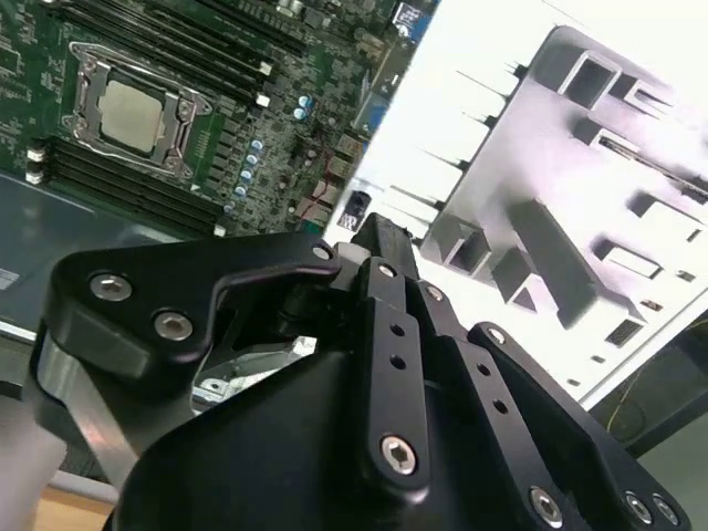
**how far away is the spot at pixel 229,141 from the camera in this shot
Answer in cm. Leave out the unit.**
32.8

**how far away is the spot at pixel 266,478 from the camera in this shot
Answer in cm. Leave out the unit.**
6.1

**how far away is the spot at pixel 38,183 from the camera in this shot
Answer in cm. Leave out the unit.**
34.2

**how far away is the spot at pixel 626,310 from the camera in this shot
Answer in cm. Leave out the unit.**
25.3

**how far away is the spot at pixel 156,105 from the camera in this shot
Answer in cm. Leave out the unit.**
31.6

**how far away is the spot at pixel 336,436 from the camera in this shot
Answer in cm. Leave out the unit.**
7.2

